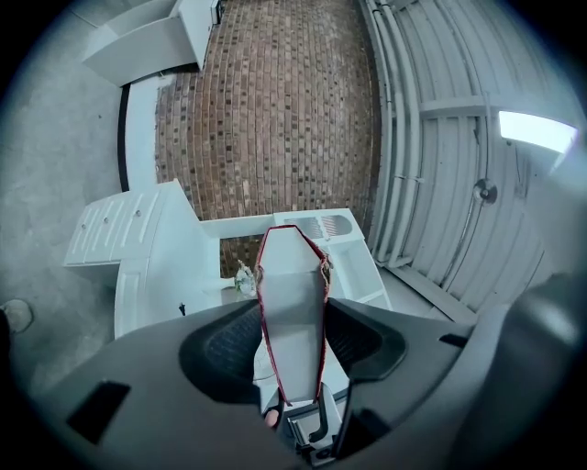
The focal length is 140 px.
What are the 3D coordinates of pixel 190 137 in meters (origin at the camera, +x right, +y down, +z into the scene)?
(-0.810, -0.758, 0.827)

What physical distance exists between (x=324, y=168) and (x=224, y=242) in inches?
47.08

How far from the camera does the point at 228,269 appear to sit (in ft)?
4.379

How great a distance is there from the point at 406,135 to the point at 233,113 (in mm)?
1700

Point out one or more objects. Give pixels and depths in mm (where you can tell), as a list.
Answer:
- book [291, 281]
- white counter [146, 248]
- brick wall [276, 110]: 956 mm

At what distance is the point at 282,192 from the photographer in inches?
48.62

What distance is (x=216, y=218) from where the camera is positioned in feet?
3.701

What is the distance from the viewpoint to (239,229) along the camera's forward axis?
1037 mm

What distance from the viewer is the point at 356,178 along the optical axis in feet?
4.693

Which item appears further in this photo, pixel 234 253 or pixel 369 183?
pixel 369 183

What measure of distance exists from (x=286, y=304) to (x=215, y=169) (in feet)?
4.041

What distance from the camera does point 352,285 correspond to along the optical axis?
43.36 inches

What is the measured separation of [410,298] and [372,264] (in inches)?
37.74

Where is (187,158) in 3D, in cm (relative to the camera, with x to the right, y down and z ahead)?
(-84.1, -59.7, 88.3)

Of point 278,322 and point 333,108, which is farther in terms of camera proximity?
point 333,108

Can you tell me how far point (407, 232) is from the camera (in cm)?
156.0

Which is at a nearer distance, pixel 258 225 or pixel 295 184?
pixel 258 225

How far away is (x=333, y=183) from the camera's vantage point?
4.466 ft
